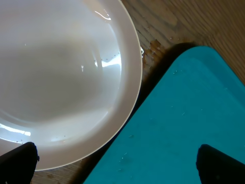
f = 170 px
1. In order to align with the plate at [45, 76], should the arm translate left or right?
Left!
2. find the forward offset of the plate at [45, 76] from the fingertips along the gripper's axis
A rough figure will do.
The plate at [45, 76] is 86 millimeters ahead.
